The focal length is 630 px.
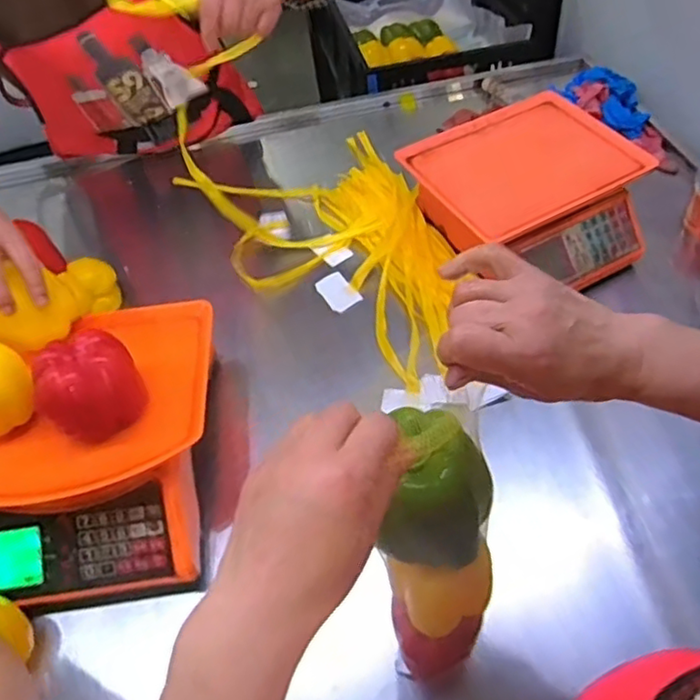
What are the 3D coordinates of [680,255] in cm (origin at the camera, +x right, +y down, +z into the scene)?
(54.4, -15.6, 98.0)

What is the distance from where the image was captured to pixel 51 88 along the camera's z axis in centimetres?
93.7

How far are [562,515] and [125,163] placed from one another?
3.087ft

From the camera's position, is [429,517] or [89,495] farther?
[89,495]

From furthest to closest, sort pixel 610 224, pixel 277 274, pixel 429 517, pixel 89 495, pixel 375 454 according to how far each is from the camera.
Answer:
pixel 277 274, pixel 610 224, pixel 89 495, pixel 429 517, pixel 375 454

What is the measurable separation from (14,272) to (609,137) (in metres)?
0.802

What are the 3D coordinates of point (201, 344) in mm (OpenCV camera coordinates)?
(-166, -9, 738)

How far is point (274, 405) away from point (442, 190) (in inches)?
14.55

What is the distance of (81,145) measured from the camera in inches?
44.12

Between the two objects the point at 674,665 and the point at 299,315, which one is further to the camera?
the point at 299,315

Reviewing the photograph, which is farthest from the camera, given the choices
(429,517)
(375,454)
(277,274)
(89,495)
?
(277,274)

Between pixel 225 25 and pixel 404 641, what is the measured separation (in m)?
0.634

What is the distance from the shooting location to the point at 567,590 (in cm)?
67.6

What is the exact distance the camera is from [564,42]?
1.497 m

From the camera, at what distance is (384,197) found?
39.62 inches

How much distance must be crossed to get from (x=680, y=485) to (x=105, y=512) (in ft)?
2.004

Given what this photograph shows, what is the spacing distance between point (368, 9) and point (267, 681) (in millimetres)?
2028

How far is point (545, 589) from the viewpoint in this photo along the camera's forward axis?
68.3 cm

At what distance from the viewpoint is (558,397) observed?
382 mm

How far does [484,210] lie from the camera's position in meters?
0.831

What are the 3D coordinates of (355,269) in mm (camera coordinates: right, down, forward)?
(10, -124, 948)

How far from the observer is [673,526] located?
0.669 m

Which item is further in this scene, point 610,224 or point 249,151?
point 249,151
